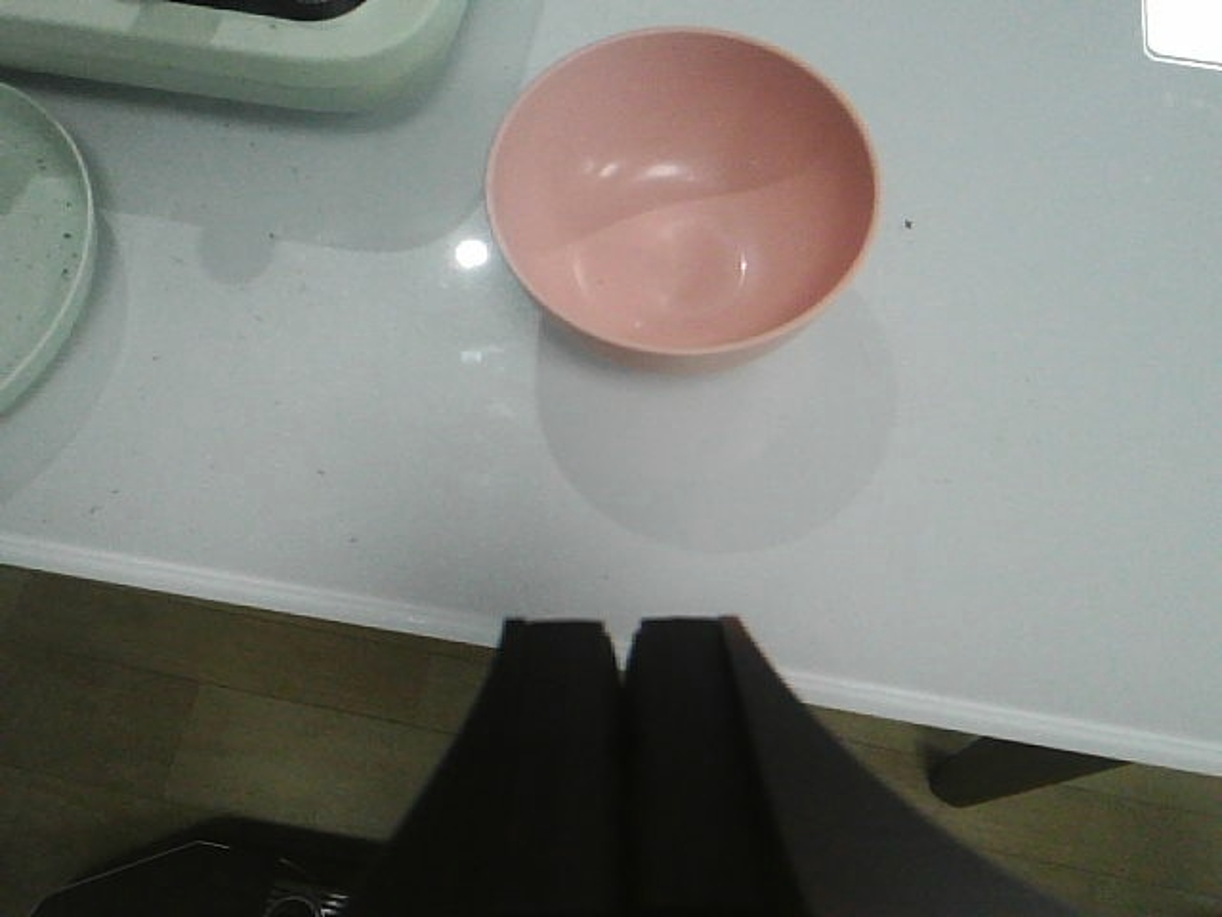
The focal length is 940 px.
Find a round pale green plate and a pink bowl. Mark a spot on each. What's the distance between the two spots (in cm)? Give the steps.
Round pale green plate: at (48, 234), depth ≈ 37.8 cm
Pink bowl: at (684, 186), depth ≈ 37.3 cm
Difference in the image plane ≈ 25.4 cm
Depth difference = 37.8 - 37.3 = 0.5 cm
Total distance = √(difference in the image plane² + depth difference²) = √(25.4² + 0.5²) = 25.4 cm
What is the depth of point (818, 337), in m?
0.363
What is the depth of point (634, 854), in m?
0.077
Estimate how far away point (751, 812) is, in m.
0.078
